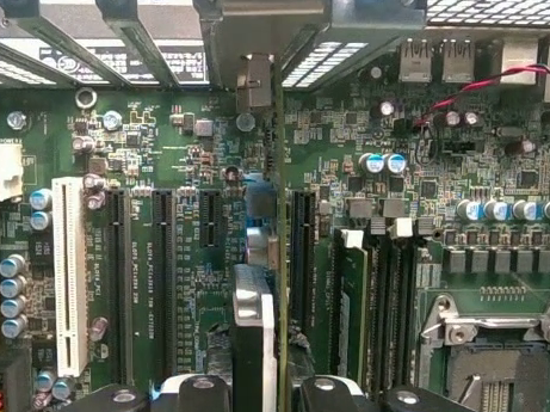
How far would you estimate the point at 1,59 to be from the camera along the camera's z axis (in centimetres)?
13.3

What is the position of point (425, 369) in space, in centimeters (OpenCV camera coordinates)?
(7.0, 7.7, 22.7)

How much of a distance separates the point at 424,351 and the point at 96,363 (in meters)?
0.153

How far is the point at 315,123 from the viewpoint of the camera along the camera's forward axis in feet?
0.689

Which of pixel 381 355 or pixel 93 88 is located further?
pixel 381 355

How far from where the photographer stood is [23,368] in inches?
7.74

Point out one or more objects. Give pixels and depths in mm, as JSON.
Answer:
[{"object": "gpu", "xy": [255, 357], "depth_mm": 130}, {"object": "green motherboard", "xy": [149, 148], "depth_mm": 203}]

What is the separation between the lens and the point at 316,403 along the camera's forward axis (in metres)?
0.104

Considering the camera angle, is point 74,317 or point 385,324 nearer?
point 74,317

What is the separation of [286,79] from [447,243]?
0.363 ft

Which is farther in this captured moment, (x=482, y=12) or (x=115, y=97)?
(x=115, y=97)

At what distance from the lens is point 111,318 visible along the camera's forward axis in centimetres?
20.7

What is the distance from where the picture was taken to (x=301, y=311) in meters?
0.216

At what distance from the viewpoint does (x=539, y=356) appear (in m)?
0.233

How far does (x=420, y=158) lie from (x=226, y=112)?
0.089 meters

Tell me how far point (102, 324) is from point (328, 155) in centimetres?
12.7

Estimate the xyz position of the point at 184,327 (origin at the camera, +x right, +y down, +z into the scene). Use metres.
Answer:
(-0.042, 0.056, 0.214)

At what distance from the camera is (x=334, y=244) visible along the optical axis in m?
0.216
